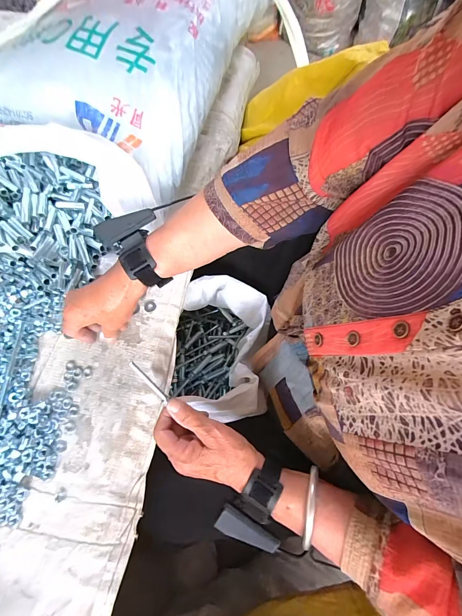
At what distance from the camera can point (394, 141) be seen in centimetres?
22.5

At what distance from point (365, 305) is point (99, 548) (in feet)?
1.248

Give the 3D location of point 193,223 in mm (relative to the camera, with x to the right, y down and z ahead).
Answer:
(-41, -93, 336)

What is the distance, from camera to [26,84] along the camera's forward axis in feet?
1.540

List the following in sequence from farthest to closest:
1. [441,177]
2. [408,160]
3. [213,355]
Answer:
[213,355] → [408,160] → [441,177]

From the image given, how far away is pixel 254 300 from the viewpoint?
0.543m

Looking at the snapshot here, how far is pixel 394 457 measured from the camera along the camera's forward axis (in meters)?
0.236

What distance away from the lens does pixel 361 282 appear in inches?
10.44

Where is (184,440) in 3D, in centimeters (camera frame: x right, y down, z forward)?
(-5.2, 14.9, 34.1)

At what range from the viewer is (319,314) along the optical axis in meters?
0.305

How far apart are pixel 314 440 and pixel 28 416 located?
1.211ft

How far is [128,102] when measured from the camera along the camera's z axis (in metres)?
0.446

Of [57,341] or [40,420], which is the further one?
[57,341]

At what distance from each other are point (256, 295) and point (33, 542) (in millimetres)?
442

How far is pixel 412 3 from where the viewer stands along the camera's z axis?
1245 millimetres

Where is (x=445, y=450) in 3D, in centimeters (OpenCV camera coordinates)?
(14.4, 9.6, 20.5)

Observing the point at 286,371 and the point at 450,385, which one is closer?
the point at 450,385

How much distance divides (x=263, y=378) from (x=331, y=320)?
211mm

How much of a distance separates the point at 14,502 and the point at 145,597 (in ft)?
1.250

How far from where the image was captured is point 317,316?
0.307 metres

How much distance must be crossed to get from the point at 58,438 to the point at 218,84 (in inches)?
24.01

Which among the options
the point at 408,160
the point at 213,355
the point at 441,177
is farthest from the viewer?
the point at 213,355

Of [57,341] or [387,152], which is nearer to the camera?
[387,152]
